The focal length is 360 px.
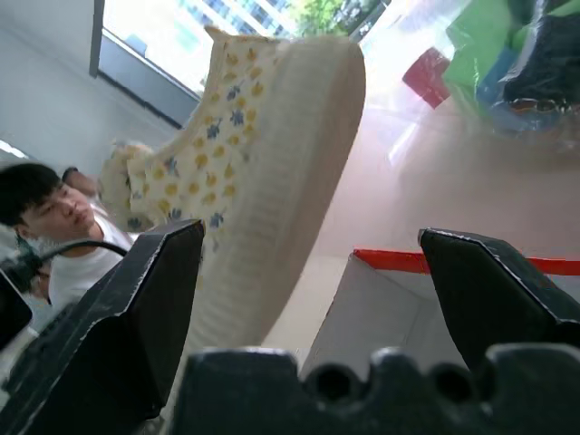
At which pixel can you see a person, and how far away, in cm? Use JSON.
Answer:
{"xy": [45, 217], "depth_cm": 92.8}

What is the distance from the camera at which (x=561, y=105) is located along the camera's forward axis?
24.7cm

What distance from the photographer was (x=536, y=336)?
61 mm

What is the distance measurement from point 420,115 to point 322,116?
0.838ft

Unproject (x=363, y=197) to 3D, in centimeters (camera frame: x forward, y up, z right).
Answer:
(42.5, 2.1, 8.9)

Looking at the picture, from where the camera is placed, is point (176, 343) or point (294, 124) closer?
point (176, 343)

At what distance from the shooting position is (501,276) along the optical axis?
0.225ft

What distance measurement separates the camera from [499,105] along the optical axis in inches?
11.10

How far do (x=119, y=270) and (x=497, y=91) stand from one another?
30.7 centimetres

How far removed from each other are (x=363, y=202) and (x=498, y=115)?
167mm

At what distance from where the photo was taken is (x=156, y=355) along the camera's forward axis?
6.5 cm

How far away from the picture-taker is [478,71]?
0.298 metres

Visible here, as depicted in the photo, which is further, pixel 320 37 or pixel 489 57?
pixel 489 57

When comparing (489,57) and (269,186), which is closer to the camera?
(269,186)

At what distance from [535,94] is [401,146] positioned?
168 mm

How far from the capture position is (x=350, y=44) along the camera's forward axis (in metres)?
0.170

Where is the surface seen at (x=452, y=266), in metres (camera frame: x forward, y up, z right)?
(0.087, -0.013, 0.040)

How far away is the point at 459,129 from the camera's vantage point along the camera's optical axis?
1.160 ft
